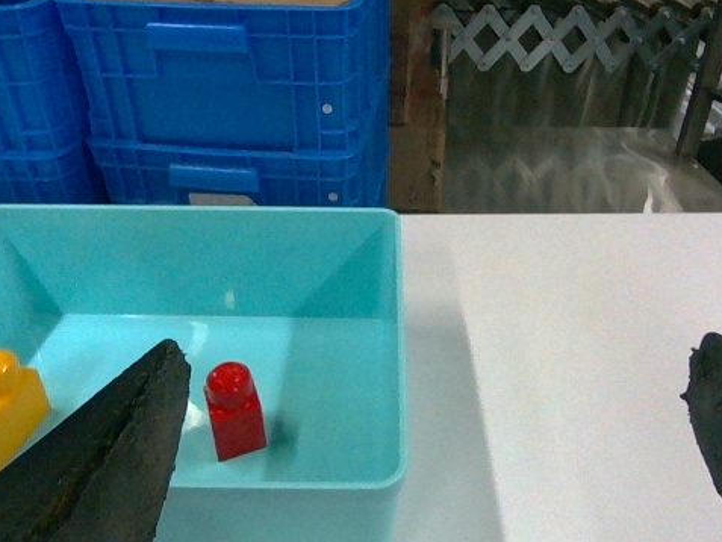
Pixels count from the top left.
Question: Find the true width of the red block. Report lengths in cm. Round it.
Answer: 3 cm.

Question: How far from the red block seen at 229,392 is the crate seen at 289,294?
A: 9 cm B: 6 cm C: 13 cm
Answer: C: 13 cm

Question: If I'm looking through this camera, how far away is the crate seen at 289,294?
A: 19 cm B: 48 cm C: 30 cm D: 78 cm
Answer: B: 48 cm

